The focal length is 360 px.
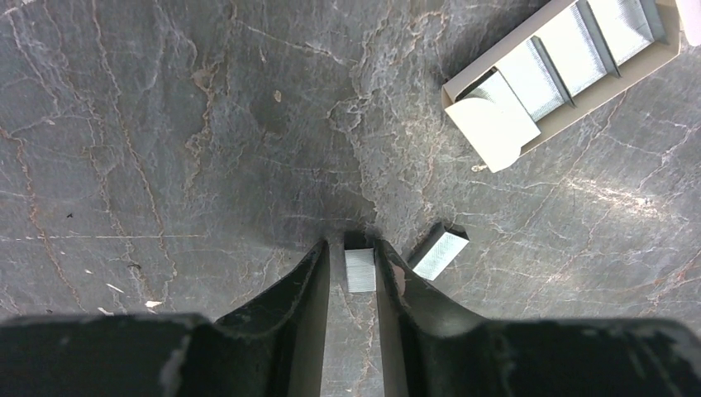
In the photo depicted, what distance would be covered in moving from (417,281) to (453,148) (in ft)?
0.172

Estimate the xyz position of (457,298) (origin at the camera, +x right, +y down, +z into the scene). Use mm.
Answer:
(49, 48, 173)

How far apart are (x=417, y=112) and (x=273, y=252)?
0.082m

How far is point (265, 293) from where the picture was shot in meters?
0.088

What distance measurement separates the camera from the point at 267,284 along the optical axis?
0.162 meters

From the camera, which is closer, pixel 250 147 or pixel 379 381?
pixel 250 147

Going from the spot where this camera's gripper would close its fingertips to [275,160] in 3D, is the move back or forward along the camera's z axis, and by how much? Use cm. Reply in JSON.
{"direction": "back", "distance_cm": 2.4}

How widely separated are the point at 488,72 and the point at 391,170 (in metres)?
0.046

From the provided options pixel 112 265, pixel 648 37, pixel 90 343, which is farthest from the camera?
pixel 112 265

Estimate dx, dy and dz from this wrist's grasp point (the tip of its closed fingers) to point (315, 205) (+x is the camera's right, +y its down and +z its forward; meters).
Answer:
(-0.014, -0.016, -0.012)

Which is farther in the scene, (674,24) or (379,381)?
(379,381)

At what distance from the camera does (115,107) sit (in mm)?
111

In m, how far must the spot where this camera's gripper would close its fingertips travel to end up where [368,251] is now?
0.008

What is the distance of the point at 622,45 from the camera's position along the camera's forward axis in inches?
3.88

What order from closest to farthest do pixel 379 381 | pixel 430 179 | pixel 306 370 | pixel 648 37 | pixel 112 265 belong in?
pixel 306 370 → pixel 648 37 → pixel 430 179 → pixel 112 265 → pixel 379 381

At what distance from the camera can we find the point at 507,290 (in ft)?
0.563

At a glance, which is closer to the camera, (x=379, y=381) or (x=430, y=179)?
(x=430, y=179)

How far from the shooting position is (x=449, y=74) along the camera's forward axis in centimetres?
11.0

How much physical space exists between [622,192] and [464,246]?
0.064m

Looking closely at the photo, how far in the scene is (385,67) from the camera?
107mm

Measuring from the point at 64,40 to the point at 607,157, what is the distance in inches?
7.01

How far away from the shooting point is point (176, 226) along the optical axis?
0.140 m

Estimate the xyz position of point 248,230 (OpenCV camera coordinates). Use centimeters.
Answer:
(-4.3, 1.2, 14.3)

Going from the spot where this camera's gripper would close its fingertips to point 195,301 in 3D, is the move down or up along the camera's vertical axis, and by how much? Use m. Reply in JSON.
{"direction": "down", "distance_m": 0.029}

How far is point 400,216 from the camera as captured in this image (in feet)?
0.464

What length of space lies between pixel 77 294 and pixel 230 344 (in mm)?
169

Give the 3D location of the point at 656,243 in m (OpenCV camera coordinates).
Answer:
(0.133, 0.019, 0.156)
